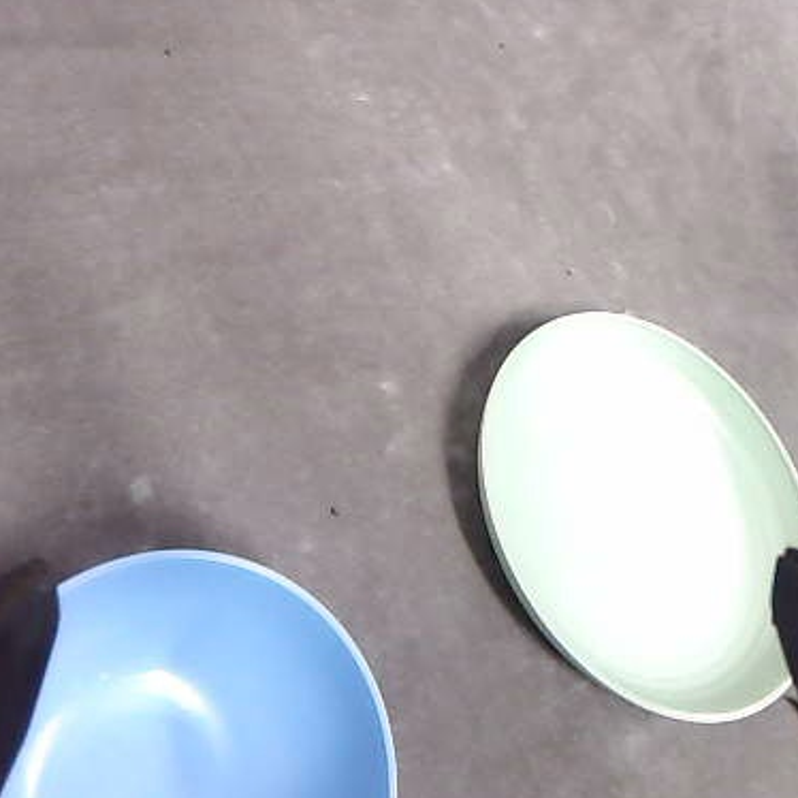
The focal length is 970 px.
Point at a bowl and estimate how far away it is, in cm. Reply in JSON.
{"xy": [201, 711], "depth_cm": 34.2}
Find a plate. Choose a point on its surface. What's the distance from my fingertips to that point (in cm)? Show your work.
Where the fingertips would meet: pixel (427, 581), depth: about 12.3 cm
Plate: pixel (643, 508), depth: about 48.4 cm
Forward = object depth - fingertip depth = 48.4 - 12.3 = 36.1 cm
Right of the fingertips: about 11.1 cm
Down from the fingertips: about 5.0 cm
Total distance = sqrt(forward^2 + right^2 + down^2) = sqrt(36.1^2 + 11.1^2 + 5.0^2) = 38.1 cm
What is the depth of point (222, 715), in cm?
34.2
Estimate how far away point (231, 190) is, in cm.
45.6
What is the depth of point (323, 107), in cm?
51.0
